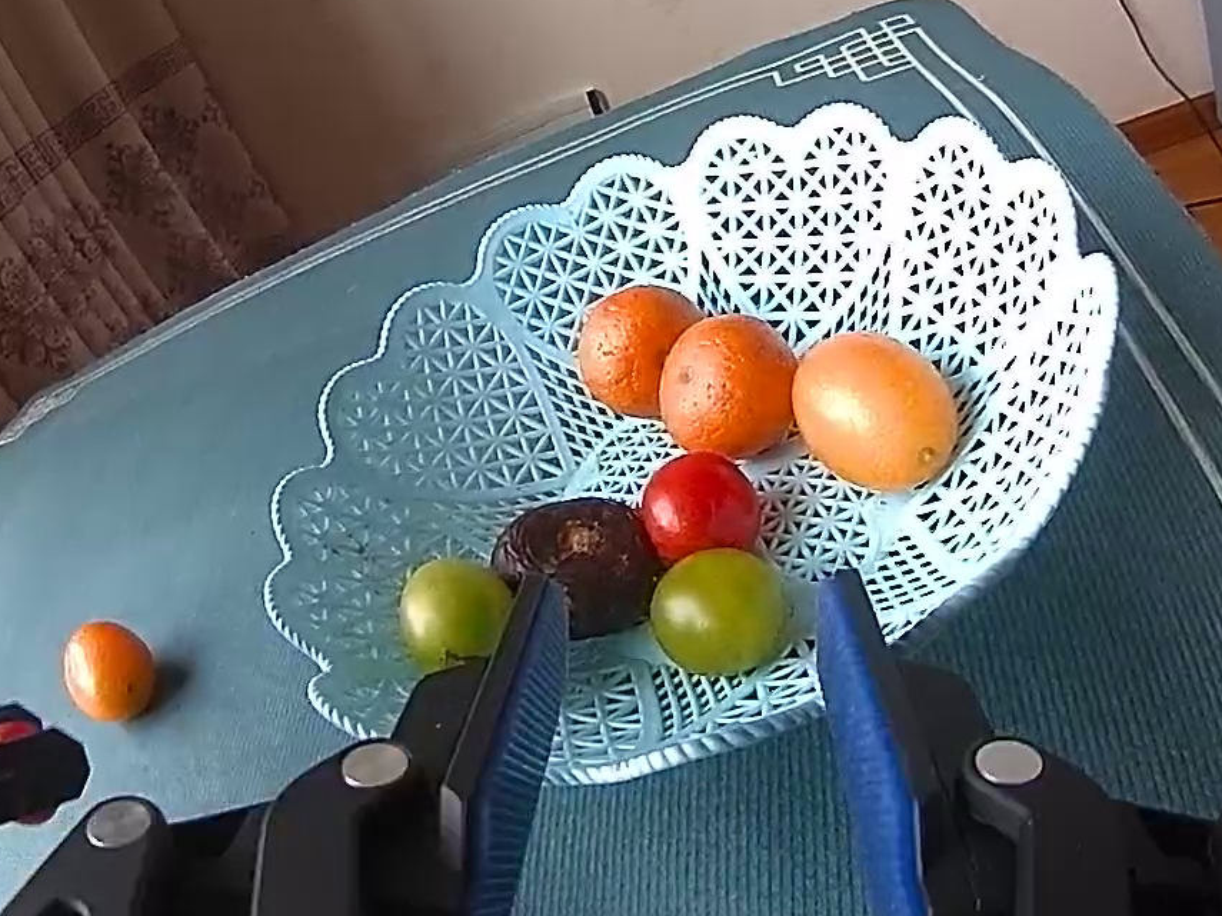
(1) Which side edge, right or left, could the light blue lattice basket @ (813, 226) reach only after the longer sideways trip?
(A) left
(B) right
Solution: A
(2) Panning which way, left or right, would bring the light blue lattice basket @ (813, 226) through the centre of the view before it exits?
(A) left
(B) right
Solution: B
